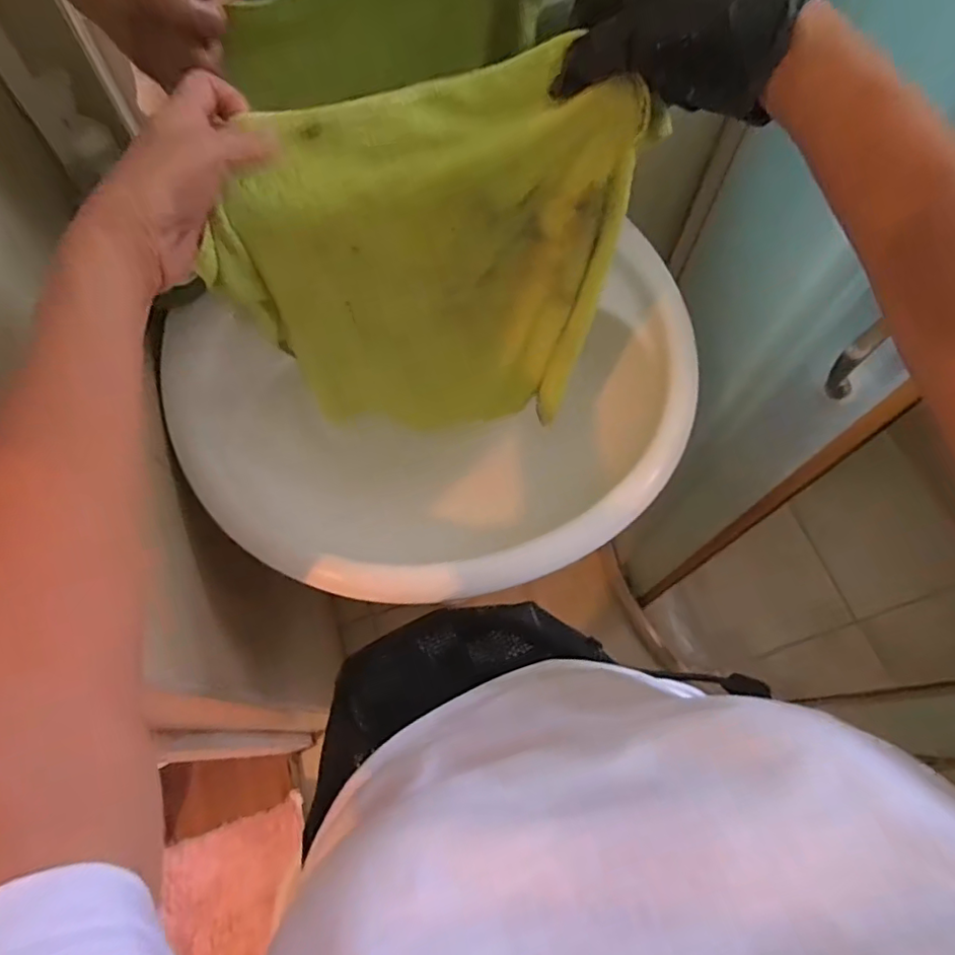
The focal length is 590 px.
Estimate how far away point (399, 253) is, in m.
0.450
